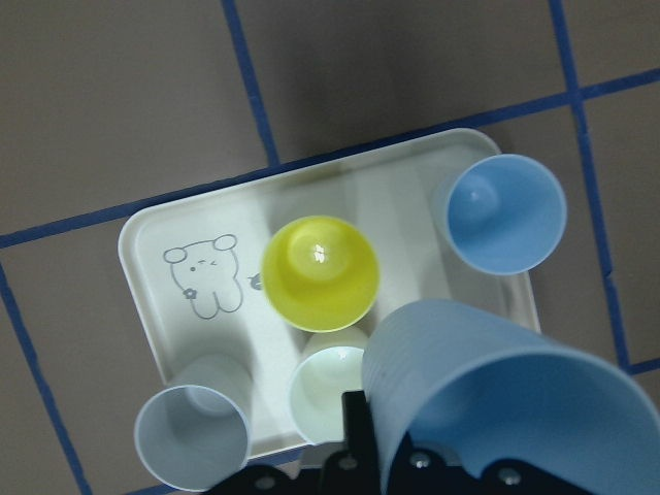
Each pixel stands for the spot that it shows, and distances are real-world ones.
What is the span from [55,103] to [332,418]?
0.306 metres

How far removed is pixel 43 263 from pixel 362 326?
0.256 metres

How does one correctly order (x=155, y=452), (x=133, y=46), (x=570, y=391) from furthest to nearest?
1. (x=133, y=46)
2. (x=155, y=452)
3. (x=570, y=391)

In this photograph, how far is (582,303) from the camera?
0.395m

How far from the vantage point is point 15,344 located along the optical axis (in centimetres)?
38.3

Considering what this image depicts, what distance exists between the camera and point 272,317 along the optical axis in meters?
0.382

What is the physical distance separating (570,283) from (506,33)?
0.667 ft

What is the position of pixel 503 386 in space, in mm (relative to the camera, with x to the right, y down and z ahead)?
(75, 60, 211)

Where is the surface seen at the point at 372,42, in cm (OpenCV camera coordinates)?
(3.0, -15.4, 35.7)

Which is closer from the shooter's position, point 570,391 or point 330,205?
point 570,391

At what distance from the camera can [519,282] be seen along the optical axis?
384mm

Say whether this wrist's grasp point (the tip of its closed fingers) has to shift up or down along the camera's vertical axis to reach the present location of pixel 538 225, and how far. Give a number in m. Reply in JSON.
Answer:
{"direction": "up", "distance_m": 0.073}

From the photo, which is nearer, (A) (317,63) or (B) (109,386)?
(A) (317,63)

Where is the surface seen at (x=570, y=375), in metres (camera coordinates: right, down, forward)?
(0.089, 0.048, 0.179)

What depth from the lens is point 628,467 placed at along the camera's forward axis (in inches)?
6.05

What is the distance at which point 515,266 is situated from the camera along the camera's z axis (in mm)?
302

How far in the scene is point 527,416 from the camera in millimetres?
201

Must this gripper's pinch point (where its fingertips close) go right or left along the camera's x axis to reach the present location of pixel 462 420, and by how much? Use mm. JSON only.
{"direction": "right", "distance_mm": 47}

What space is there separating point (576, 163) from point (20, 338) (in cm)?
46.5

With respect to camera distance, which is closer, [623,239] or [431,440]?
[431,440]

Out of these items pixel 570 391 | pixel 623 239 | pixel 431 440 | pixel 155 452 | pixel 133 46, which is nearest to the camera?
pixel 570 391

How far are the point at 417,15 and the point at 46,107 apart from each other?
0.285 metres

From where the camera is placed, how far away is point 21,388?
1.277 feet

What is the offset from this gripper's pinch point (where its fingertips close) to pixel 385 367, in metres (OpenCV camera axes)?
(0.005, -0.017, 0.002)

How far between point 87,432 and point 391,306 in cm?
27.3

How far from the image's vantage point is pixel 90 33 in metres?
0.349

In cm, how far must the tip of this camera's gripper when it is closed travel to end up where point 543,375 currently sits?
8.0
